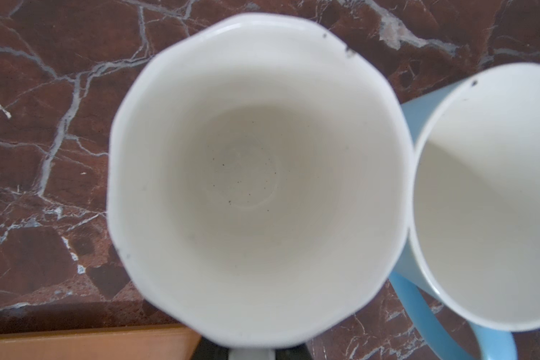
In which lateral direction, left or right, does the light blue mug sit relative to the gripper? Answer in JSON.
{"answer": "right"}
What is the projected distance from the fingertips to the light blue mug along the approach direction, in millimeters? Answer in JSON.
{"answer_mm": 14}
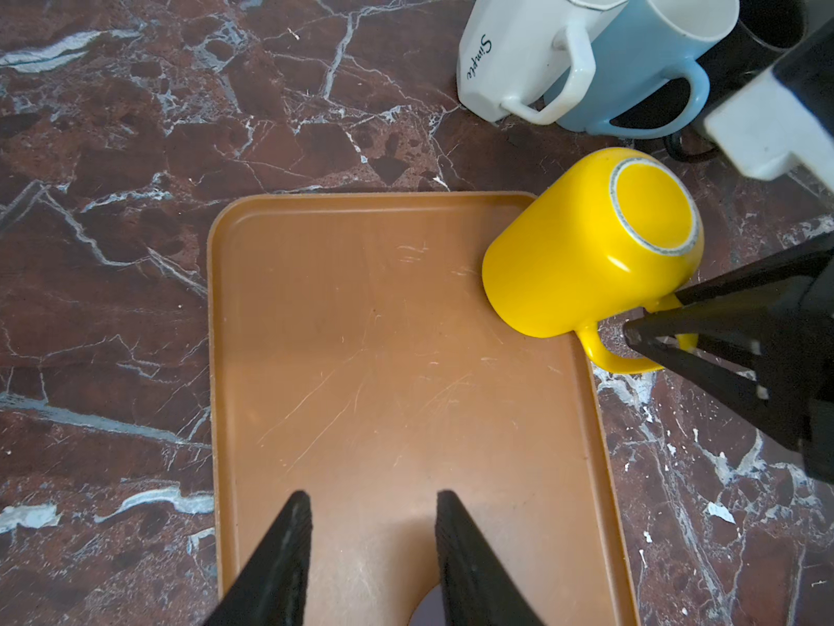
In which lateral direction, left or right, does the yellow mug at pixel column 600, row 251 sit relative to the gripper? Answer in JSON.
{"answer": "right"}
What is the projected distance from the fingertips to the orange tray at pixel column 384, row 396 along the approach direction, in millimeters? Answer in JSON.
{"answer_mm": 132}
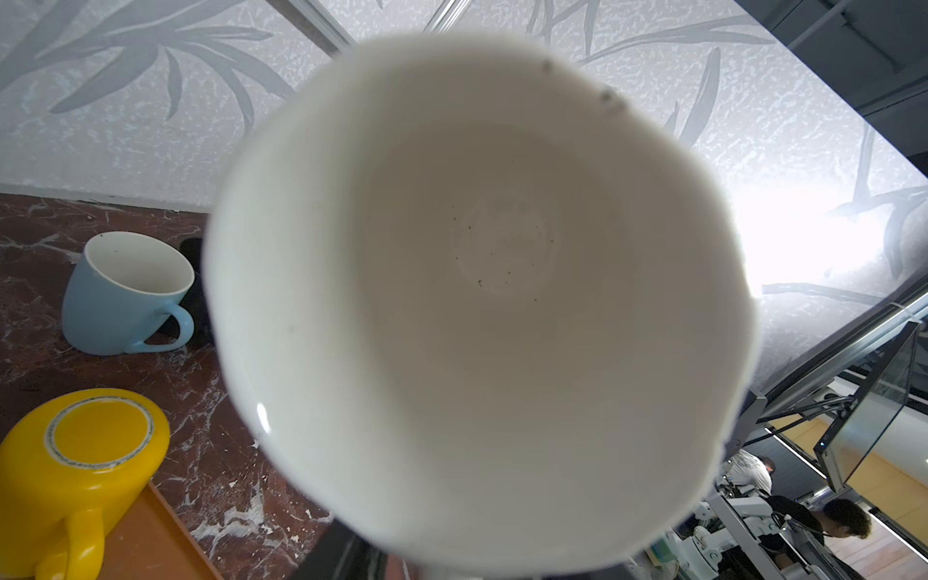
In which lateral direction, left or right, does the yellow mug at pixel column 82, row 454 sit relative to the gripper? Answer in JSON.
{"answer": "left"}
What is the projected distance from the fingertips to the yellow mug at pixel column 82, row 454 along the approach direction, in millimeters? Answer in JSON.
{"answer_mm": 86}
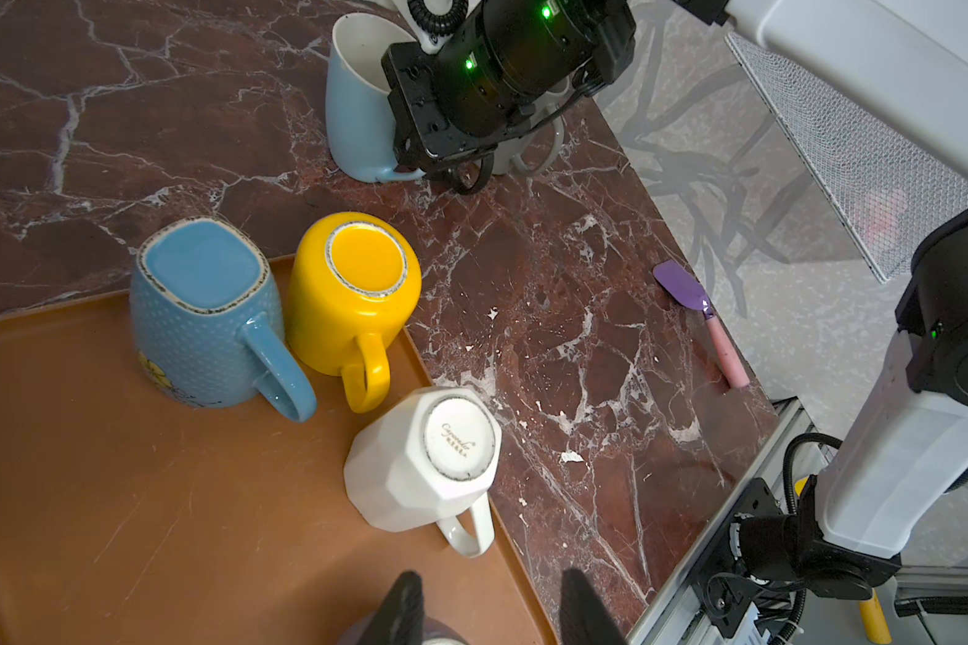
In which lateral direction, left or right, does the yellow mug at pixel column 357, row 270 sit relative to the gripper? Answer in JSON.
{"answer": "left"}
What is the projected distance from the fingertips to the yellow mug at pixel column 357, row 270 along the approach direction, in millimeters? Answer in JSON.
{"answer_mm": 192}
